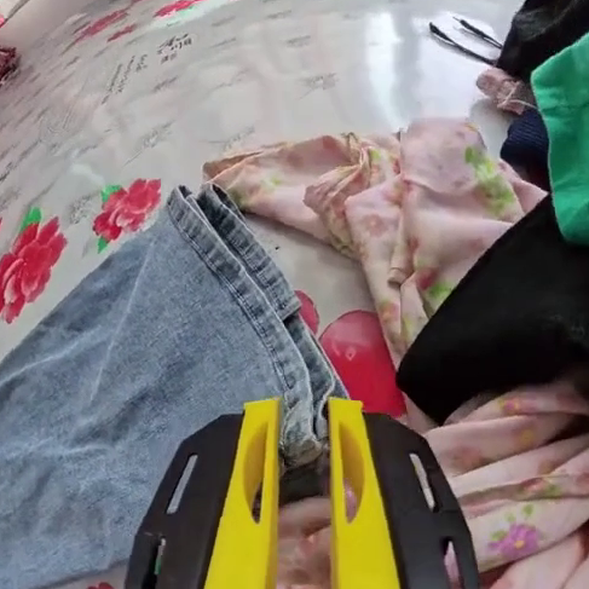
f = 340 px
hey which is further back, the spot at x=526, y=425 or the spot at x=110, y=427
the spot at x=110, y=427
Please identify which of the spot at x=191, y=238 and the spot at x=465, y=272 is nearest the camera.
the spot at x=465, y=272
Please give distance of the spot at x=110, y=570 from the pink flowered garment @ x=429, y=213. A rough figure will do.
48 centimeters
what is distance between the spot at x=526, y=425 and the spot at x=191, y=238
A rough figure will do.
33 centimeters
